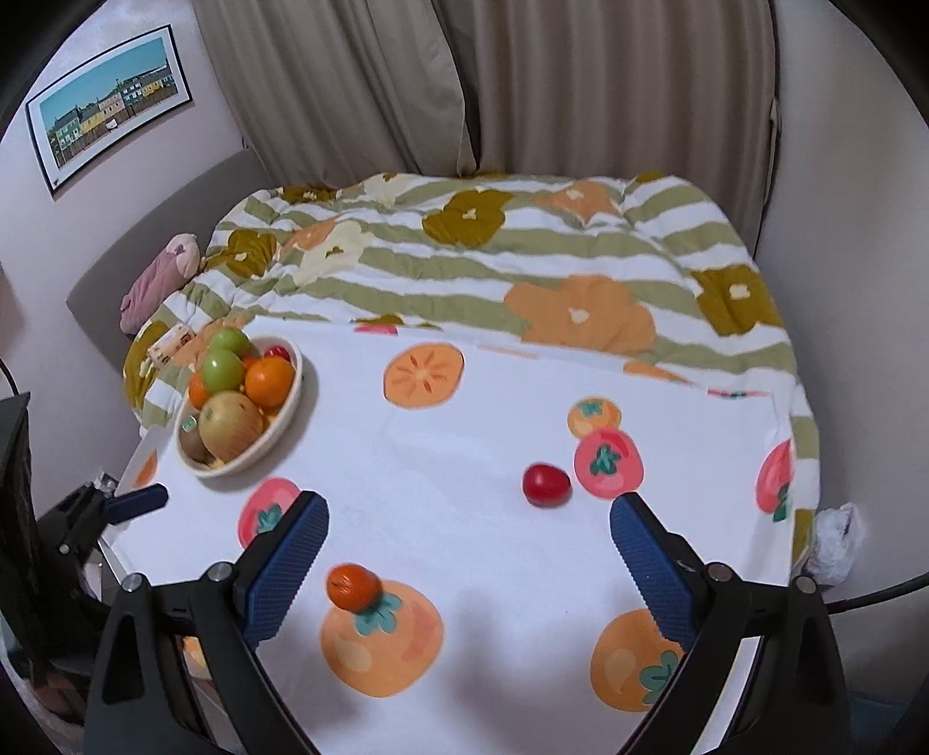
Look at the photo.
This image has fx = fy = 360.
The bowl seen at (266,441) remains still. In the picture, must the pink soft toy travel down or up to get to it? -> Down
From the camera's view, to reach the small glossy red round fruit seen at (546,486), which way must the bowl seen at (266,441) travel horizontally? -> Right
I need the pink soft toy at the small glossy red round fruit seen at (546,486). Do I move it left or right in the picture? -> Right
Is the small glossy red round fruit seen at (546,486) broader than 70 millimeters? -> No
If the robot picked up the pink soft toy and set it down at the small glossy red round fruit seen at (546,486), would the object move farther from the camera or closer to the camera? -> Closer
is the pink soft toy down or up from the small glossy red round fruit seen at (546,486) in the frame -> Up
depth relative to the camera, the pink soft toy vs the bowl seen at (266,441): farther or closer? -> Farther
